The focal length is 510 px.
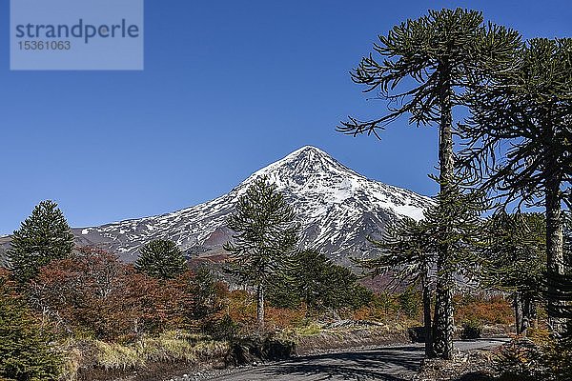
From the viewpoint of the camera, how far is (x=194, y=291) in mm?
29312

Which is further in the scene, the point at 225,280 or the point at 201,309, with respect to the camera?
the point at 225,280

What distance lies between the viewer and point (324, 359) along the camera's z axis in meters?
18.8

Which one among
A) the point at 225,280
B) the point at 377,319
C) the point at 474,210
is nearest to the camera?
the point at 474,210

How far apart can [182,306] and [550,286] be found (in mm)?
22018

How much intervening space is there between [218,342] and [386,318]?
66.5ft

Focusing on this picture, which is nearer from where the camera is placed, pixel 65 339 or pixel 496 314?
pixel 65 339

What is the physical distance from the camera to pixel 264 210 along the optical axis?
89.6 ft

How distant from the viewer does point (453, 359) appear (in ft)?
42.5

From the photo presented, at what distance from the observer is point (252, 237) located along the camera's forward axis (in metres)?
26.9

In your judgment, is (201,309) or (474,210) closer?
(474,210)

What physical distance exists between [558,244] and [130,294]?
51.3 ft

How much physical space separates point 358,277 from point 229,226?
14641 mm

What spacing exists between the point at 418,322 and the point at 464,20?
2813 centimetres

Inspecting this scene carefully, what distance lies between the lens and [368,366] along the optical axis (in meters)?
16.5

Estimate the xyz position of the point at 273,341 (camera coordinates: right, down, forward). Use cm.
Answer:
(-57, 664, 2261)

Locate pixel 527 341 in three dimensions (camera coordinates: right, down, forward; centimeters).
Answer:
(507, 317, 1079)

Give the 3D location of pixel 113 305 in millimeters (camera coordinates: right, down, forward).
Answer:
(-6729, 4492, 20125)

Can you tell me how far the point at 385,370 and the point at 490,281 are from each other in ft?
17.5

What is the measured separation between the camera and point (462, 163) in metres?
7.88

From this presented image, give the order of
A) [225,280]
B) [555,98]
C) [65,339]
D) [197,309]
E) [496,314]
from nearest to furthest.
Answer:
[555,98]
[65,339]
[197,309]
[496,314]
[225,280]

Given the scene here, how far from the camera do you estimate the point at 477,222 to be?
12664mm

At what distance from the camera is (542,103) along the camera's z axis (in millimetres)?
7586
